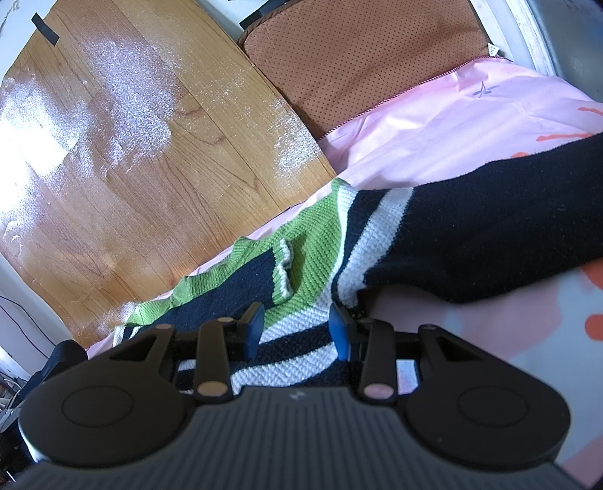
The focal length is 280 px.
Say which is nearer to the lens: the pink bedsheet at pixel (433, 112) or the wooden board at pixel (132, 151).
Answer: the pink bedsheet
Distance of the surface at (463, 436) from the lens (inches)?
Answer: about 1.5 inches
Not the pixel distance, the real one: how far is the pink bedsheet at pixel (433, 112) from the surface at (292, 82) (inches)?
Answer: about 7.6 inches
please estimate depth for the surface at (445, 279)
[inches]
Answer: about 5.5 inches
Quick one: the surface at (150, 95) or the surface at (130, 304), which is farther out from the camera?
Answer: the surface at (130, 304)
